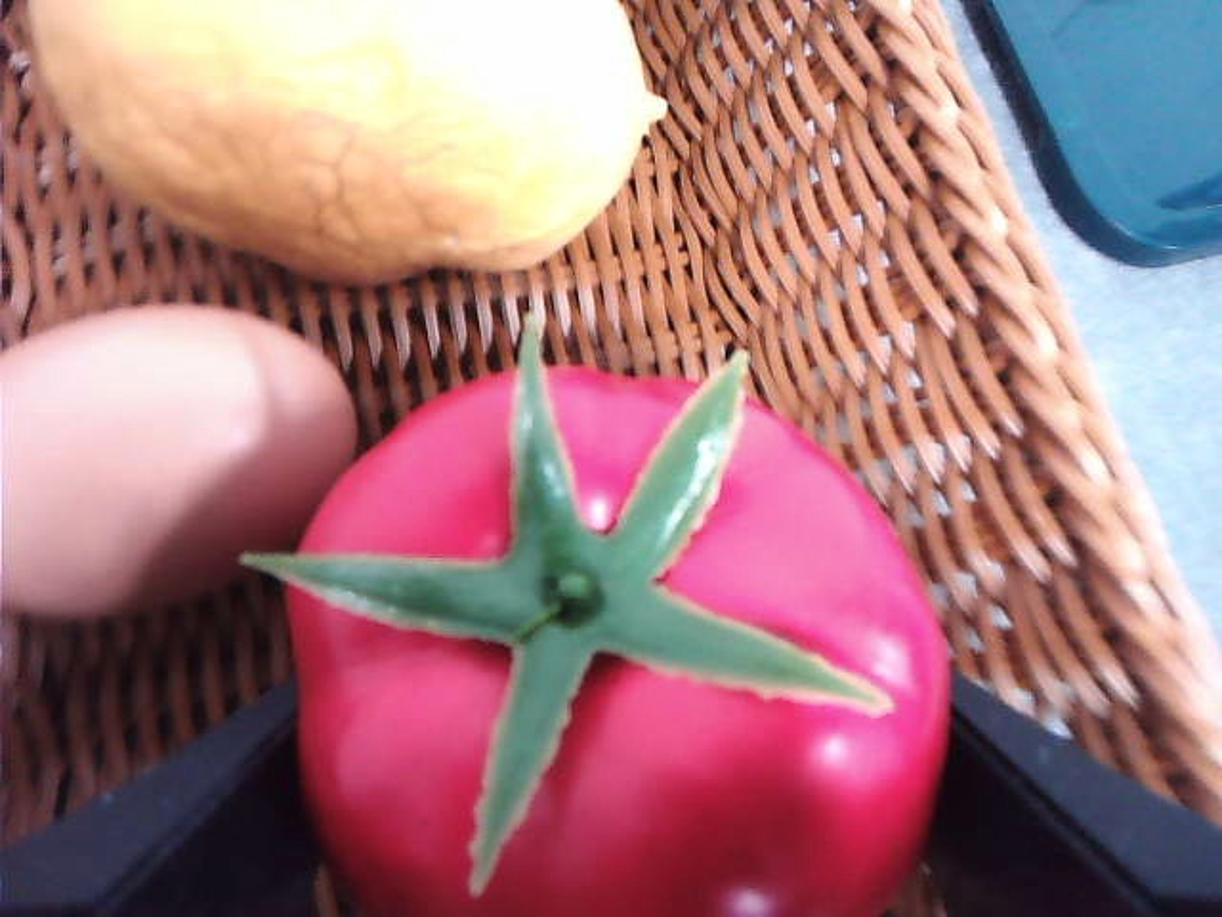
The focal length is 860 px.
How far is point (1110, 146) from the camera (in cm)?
22.3
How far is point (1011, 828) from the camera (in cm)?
8.7
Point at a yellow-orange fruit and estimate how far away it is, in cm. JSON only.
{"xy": [344, 117], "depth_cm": 12.3}
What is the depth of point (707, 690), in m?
0.082
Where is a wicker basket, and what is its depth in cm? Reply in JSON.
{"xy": [919, 287], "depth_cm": 14.2}
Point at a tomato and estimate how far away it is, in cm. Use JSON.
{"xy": [764, 765], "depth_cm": 7.9}
